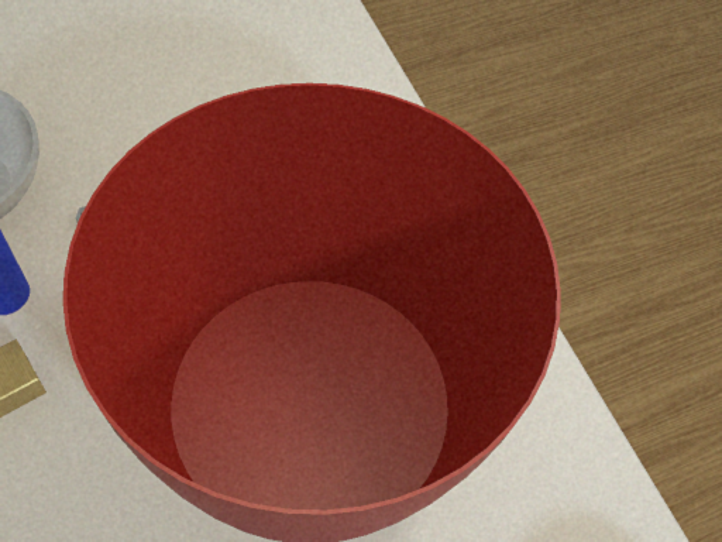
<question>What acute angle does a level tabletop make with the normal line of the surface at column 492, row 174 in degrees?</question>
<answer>3 degrees</answer>
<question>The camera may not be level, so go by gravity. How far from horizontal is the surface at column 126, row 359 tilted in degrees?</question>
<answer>79 degrees</answer>
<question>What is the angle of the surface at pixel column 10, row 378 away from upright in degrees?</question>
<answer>90 degrees</answer>
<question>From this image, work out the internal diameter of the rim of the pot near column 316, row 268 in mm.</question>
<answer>197 mm</answer>
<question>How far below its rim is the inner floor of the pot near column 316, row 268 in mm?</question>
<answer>140 mm</answer>
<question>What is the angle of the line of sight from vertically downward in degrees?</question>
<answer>31 degrees</answer>
